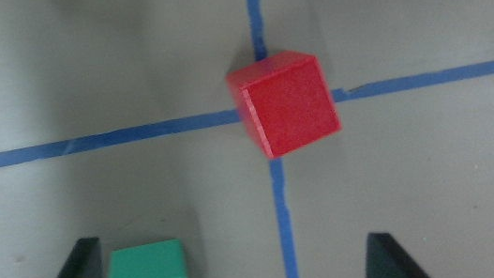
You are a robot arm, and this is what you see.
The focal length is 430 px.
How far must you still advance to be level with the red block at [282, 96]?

12.3 centimetres.

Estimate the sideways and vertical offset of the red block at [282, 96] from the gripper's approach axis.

4.2 centimetres to the right, 3.9 centimetres up.

